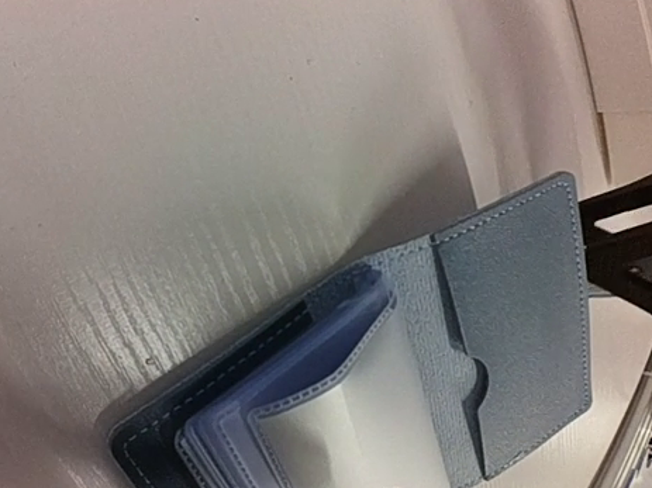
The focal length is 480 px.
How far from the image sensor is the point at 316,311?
12.2cm

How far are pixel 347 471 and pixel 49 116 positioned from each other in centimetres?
10.1

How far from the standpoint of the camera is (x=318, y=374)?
102mm

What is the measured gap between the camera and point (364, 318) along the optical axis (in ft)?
0.370

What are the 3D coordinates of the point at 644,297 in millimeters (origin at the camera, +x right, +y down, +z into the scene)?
(131, 20, 167)

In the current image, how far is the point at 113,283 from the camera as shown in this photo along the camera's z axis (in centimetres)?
9.1

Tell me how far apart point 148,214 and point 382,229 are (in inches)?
2.78

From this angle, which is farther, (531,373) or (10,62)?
(531,373)

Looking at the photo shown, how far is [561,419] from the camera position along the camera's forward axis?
167 millimetres

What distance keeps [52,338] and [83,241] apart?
0.067 ft

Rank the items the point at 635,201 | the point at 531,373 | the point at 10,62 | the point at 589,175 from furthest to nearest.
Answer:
the point at 589,175
the point at 635,201
the point at 531,373
the point at 10,62

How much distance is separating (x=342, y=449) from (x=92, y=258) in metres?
0.069

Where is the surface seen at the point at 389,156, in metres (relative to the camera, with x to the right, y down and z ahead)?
(0.019, -0.026, 0.144)

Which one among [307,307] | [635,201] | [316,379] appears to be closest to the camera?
[316,379]

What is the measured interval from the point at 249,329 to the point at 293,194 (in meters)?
0.035

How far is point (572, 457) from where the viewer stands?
0.919 ft

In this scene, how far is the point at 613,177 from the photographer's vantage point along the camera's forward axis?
0.943 feet

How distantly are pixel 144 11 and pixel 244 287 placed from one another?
68mm

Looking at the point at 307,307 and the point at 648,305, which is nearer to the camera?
the point at 307,307

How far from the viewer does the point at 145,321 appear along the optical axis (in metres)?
0.096

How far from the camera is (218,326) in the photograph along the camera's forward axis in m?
0.108

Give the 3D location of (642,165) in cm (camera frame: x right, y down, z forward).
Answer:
(20.7, -5.4, 26.5)

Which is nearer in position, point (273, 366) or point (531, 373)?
point (273, 366)
